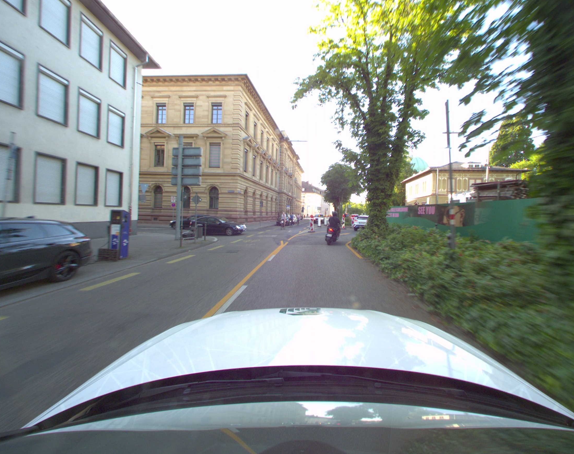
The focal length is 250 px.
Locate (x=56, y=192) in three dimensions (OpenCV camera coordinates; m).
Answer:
(-10.07, -1.52, 11.37)

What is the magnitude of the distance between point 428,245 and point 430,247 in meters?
0.08

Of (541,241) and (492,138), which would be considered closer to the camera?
(541,241)

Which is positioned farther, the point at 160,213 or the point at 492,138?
the point at 160,213

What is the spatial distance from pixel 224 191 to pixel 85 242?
2157 centimetres

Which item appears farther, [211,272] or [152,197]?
[152,197]

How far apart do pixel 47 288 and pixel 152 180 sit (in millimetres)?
25881

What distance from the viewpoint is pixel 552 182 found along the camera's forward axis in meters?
2.32

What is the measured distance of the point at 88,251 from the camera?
6.96 meters

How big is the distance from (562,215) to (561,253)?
1.15ft

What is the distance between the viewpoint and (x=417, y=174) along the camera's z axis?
50173mm

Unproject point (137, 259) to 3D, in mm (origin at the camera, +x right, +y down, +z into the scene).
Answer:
(-5214, 1085, 9114)

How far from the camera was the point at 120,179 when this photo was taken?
15.3 m

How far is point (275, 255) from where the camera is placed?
9610mm

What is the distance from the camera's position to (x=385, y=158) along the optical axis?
977 cm

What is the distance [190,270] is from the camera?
7412 millimetres

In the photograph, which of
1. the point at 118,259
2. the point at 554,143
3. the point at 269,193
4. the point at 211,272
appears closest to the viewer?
the point at 554,143

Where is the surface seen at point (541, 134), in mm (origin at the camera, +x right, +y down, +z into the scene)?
(2569, -923, 2391)

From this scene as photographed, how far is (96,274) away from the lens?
7.02 meters

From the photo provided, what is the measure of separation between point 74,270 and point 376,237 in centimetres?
907

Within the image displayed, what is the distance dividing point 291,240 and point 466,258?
992cm

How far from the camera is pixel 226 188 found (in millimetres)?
27872

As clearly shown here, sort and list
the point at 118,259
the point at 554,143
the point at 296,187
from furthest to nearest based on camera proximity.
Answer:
the point at 296,187, the point at 118,259, the point at 554,143
